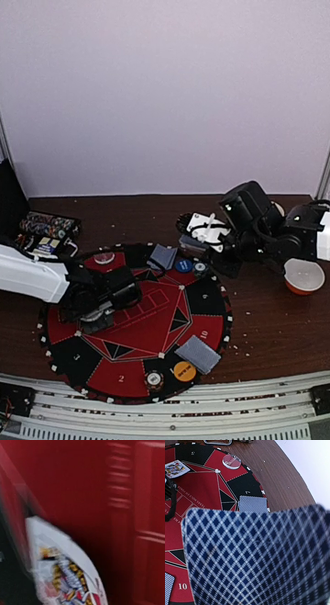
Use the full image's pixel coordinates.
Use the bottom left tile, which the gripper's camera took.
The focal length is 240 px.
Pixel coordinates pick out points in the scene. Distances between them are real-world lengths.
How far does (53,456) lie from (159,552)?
66mm

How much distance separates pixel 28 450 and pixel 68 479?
0.101 feet

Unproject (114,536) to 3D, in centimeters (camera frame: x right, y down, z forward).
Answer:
(1.4, 0.6, 10.5)

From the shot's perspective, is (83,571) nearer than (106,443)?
No

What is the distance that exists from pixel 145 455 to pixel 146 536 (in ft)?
0.11

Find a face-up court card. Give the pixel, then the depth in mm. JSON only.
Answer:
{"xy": [70, 584], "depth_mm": 126}

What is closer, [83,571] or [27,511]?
[83,571]

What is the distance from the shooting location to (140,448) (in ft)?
0.28

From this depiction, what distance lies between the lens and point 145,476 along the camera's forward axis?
3.39 inches

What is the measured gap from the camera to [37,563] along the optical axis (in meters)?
0.15

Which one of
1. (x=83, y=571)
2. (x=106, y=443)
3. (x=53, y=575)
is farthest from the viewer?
(x=53, y=575)

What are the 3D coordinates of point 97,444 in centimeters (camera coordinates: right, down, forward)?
(0.6, -3.2, 9.5)

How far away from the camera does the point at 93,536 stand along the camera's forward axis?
0.370 feet

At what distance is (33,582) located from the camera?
6.46 inches

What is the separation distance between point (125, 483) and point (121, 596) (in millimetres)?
57

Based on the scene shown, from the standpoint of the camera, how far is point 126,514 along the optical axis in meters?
0.10

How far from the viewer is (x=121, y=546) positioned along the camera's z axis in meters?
0.10

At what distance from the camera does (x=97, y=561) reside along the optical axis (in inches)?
4.61
